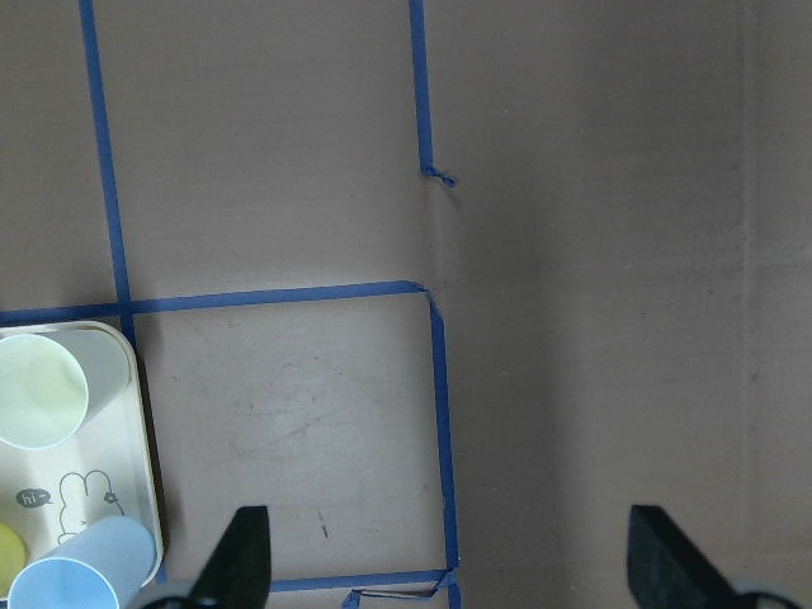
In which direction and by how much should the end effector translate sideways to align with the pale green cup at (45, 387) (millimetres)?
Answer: Left: 301 millimetres.
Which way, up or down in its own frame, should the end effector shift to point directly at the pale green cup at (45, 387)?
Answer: Down.
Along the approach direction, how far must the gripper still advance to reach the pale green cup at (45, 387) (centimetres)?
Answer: ~29.6 centimetres.
